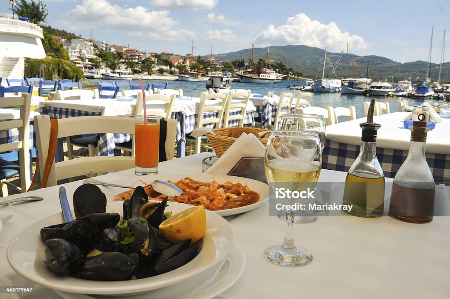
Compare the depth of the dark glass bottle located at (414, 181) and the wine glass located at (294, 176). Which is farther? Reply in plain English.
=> I think the dark glass bottle.
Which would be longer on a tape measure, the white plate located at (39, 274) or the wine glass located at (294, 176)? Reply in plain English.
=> bigger is the white plate
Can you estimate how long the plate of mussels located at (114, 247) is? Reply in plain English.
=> 25.3 centimeters or so.
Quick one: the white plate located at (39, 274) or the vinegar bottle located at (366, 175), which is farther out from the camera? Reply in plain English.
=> The more distant is the vinegar bottle.
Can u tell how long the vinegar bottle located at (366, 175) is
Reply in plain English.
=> Around 19.4 centimeters long.
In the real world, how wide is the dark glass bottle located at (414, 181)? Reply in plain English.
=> It measures about 6.6 centimeters.
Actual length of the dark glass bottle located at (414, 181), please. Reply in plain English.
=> Estimated 17.3 centimeters.
